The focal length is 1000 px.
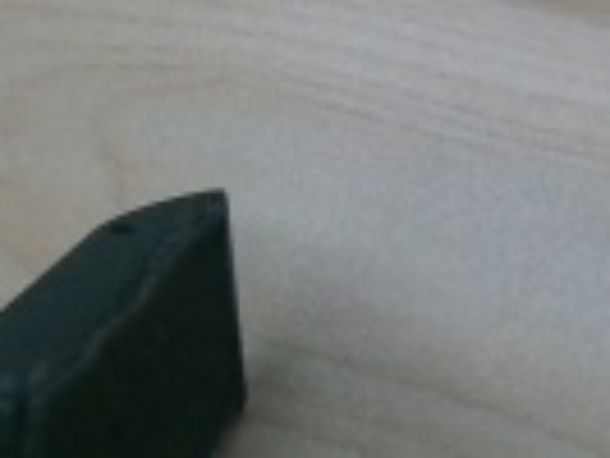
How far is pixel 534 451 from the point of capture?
100mm

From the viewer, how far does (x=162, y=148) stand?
0.411 feet

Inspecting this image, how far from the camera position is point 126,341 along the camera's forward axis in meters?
0.07

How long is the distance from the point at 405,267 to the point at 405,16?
3.5 centimetres

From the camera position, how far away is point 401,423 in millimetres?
104

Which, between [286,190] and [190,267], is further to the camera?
[286,190]

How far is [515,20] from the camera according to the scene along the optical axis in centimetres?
12.4

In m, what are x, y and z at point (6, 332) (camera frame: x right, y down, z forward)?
(-0.019, 0.007, 0.072)

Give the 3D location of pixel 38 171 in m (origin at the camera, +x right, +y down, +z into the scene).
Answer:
(-0.030, -0.007, 0.127)

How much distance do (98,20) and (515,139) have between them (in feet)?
0.19

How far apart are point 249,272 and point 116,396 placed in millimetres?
44

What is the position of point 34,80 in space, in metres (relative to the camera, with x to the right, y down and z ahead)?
(-0.033, -0.019, 0.134)

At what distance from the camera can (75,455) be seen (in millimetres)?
69

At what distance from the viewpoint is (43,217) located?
0.12 meters

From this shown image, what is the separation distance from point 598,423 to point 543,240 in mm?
22

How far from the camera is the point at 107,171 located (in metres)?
0.12

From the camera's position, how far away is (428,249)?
0.11 meters
